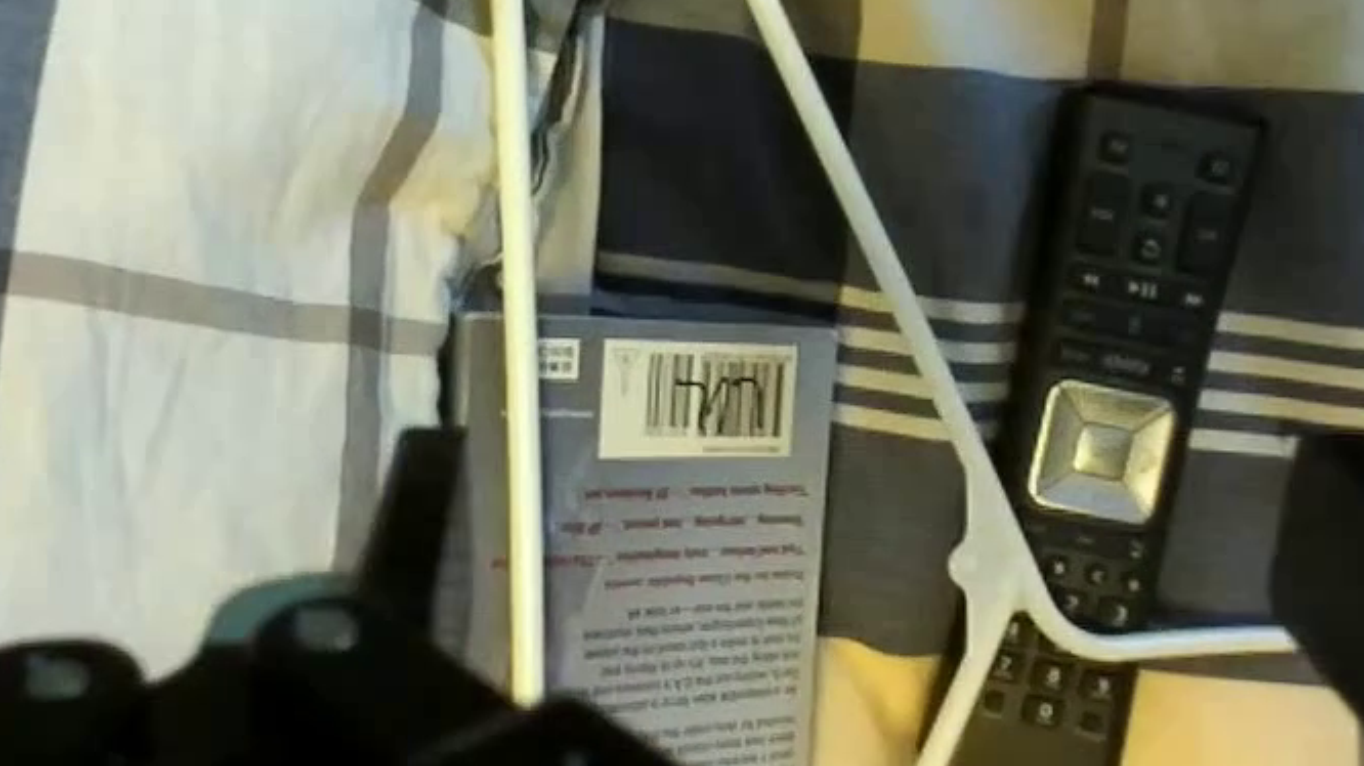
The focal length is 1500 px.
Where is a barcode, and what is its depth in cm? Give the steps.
Location: (695, 400)
Edge pixels: (697, 343), (697, 455)
Size in the image = 455 − 343 = 112 px
Real size ≈ 2.8 cm
Distance = focal length × real size / size in the image = 1500 × 2.8 / 112 = 37.5 cm
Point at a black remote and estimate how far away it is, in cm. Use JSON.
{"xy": [1149, 179], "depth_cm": 38.7}
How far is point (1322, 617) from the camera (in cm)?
15.0
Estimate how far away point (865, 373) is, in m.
0.405
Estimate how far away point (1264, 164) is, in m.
0.394
